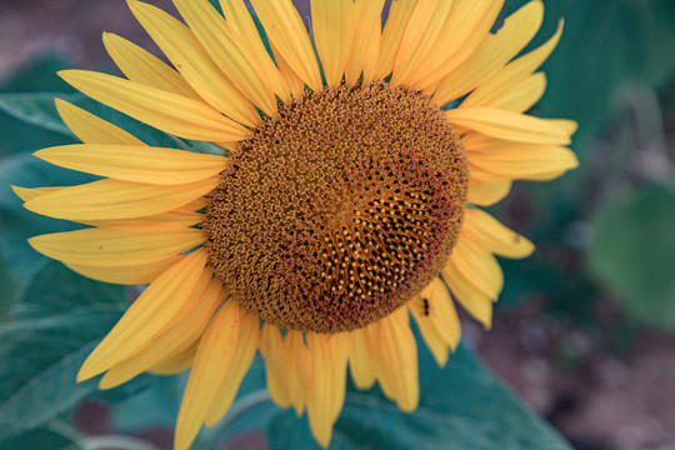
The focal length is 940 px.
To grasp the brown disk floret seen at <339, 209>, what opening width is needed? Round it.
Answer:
11 centimetres.
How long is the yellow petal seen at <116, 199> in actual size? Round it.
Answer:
7 centimetres.
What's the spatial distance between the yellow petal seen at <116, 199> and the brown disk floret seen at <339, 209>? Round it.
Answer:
9 centimetres.
